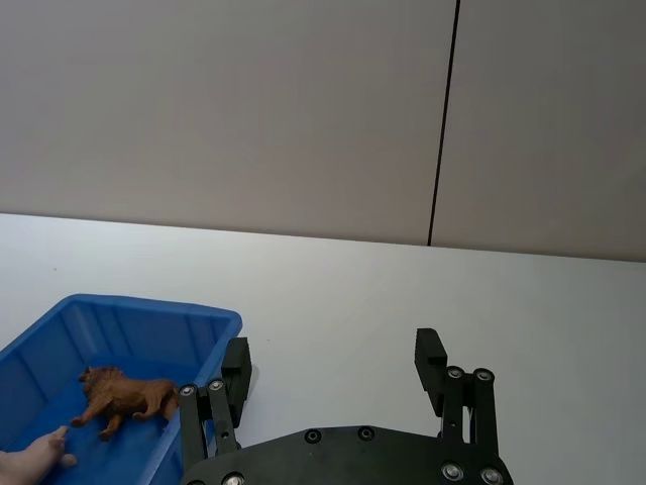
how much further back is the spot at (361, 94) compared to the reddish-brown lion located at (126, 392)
approximately 6.2 in

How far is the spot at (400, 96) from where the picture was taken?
approximately 18.9 in

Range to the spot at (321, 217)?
approximately 23.2 in

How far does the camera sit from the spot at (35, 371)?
approximately 13.3 in

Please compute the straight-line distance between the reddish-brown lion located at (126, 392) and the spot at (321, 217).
approximately 13.6 in

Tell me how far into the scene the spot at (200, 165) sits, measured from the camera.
approximately 22.9 in

